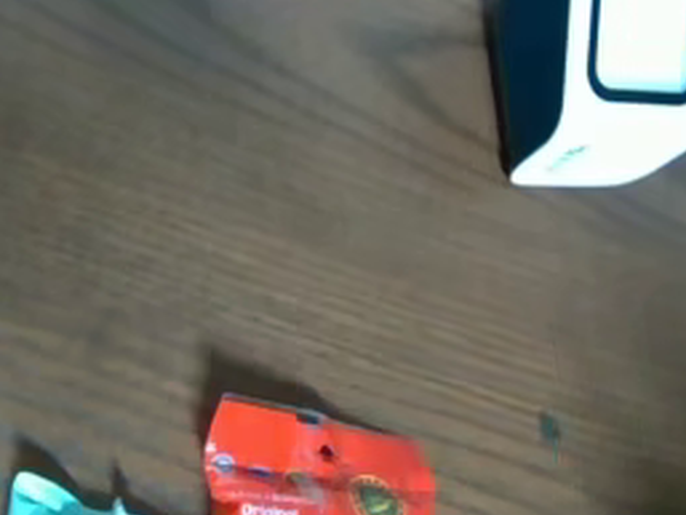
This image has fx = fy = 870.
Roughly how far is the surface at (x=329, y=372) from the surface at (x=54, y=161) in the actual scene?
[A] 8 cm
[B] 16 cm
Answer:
[B] 16 cm
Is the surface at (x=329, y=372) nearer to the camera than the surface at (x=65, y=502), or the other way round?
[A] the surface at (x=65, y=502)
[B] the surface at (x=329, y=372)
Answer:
[A] the surface at (x=65, y=502)
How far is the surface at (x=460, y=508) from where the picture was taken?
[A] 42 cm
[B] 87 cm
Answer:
[A] 42 cm
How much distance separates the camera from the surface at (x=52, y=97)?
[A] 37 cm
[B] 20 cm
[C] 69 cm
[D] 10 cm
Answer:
[A] 37 cm
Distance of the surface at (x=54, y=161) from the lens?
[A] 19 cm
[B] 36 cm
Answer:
[B] 36 cm
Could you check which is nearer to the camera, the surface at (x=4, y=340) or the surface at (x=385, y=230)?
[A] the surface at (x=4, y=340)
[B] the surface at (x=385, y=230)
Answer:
[A] the surface at (x=4, y=340)
